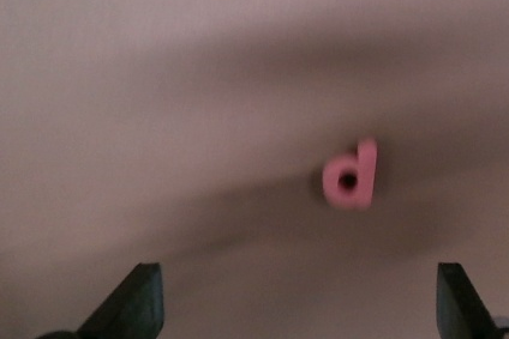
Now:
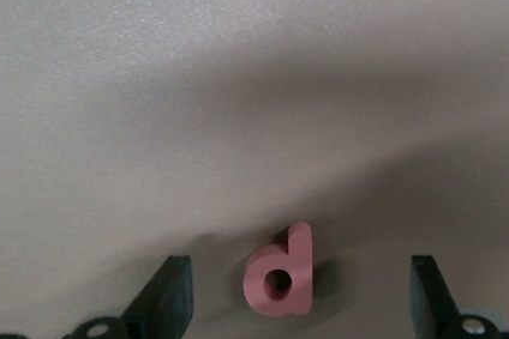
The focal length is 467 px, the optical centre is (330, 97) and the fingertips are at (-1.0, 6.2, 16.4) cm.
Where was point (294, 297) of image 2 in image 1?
[359, 196]
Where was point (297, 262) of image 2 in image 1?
[364, 168]
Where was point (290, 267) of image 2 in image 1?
[358, 171]
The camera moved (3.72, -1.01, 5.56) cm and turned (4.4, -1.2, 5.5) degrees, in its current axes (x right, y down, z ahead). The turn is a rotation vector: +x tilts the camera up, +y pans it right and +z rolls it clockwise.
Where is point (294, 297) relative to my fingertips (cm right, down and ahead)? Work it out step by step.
Same point in image 1: (359, 196)
Lens distortion: small
Corrected for the turn = (359, 196) rotated by (-4.4, 1.2, -5.5) degrees = (381, 231)
Shift in x = 381 - 294 = 87 px
Pixels from centre = 381 - 330 = 51 px
Depth = (focal length * move right - pixels from centre * move ahead) / shift = (467 * 3.72 - 51 * 5.56) / 87 = (1737.24 - 283.56) / 87 = 1453.68 / 87 = 16.7 cm
Right of the camera = (x - centre x) * depth / focal length = (294 - 330) * 16.7 / 467 = -1.3 cm
Down from the camera = (y - centre y) * depth / focal length = (297 - 97) * 16.7 / 467 = 7.2 cm
From the fingertips = (right, down, depth) - fingertips = (-1.3, 7.2, 16.7) - (-1.0, 6.2, 16.4) = (-0.3, 1.0, 0.3) cm
If I closed now, would that point be between the fingertips? maybe
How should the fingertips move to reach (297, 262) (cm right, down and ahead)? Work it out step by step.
Same point in image 1: (364, 168)
Lens distortion: small
Corrected for the turn = (364, 168) rotated by (-4.4, 1.2, -5.5) degrees = (383, 201)
Shift in x = 383 - 297 = 86 px
Pixels from centre = 383 - 330 = 53 px
Depth = (focal length * move right - pixels from centre * move ahead) / shift = (467 * 3.72 - 53 * 5.56) / 86 = (1737.24 - 294.68) / 86 = 1442.56 / 86 = 16.8 cm
Right of the camera = (x - centre x) * depth / focal length = (297 - 330) * 16.8 / 467 = -1.2 cm
Down from the camera = (y - centre y) * depth / focal length = (262 - 97) * 16.8 / 467 = 5.9 cm
From the fingertips = (right, down, depth) - fingertips = (-1.2, 5.9, 16.8) - (-1.0, 6.2, 16.4) = (-0.2, -0.3, 0.4) cm
If I closed now, would that point be between the fingertips? yes
